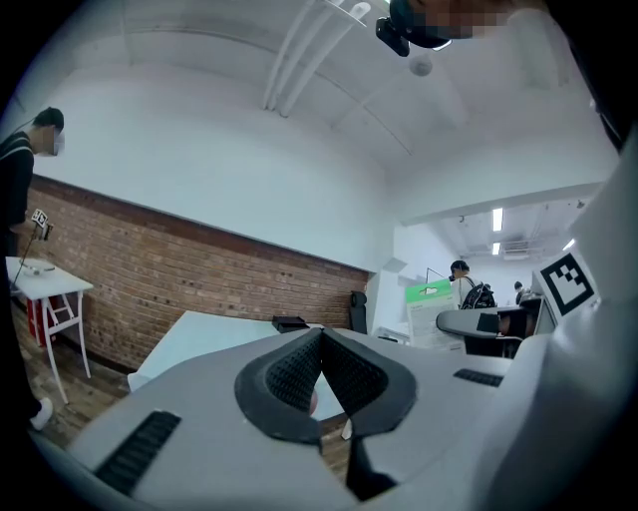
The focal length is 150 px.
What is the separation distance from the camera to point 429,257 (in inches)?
105.32

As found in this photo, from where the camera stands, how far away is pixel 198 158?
0.84m

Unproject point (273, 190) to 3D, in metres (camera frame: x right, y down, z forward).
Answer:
(-0.377, -0.534, 1.167)

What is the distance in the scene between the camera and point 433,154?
145.7 cm

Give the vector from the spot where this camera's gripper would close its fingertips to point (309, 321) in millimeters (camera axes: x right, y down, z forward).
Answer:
(-102, 614, 1298)

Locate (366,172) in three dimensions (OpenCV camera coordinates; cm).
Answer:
(63.8, -111.0, 183.4)

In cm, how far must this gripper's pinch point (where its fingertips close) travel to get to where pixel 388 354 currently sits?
5.2

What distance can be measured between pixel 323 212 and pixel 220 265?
1.02 meters

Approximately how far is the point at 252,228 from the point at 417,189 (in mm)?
1916

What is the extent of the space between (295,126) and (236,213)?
1.15m

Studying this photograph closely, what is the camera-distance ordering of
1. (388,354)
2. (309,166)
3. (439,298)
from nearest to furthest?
(388,354) → (439,298) → (309,166)

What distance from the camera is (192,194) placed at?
2.742ft

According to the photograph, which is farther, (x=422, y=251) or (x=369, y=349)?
(x=422, y=251)

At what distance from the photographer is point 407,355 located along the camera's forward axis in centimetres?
6.3

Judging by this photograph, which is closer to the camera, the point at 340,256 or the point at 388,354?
the point at 388,354

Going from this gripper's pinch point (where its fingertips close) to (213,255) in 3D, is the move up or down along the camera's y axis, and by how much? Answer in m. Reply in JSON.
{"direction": "up", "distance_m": 0.040}

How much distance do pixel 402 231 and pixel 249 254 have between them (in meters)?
1.80

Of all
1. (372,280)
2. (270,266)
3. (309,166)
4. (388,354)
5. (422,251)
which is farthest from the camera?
(422,251)

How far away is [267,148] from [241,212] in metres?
0.65

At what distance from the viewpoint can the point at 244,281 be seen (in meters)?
1.13

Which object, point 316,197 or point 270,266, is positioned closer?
point 270,266

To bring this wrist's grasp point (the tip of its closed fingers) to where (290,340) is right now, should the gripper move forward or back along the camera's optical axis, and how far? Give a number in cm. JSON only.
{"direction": "back", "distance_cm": 2.1}

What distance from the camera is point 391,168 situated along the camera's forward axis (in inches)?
80.14

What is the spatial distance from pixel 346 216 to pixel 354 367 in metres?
1.60

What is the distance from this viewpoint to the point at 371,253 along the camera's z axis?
175.2cm

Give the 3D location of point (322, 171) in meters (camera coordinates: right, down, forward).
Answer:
(0.036, -0.863, 1.443)

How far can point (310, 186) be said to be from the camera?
1356mm
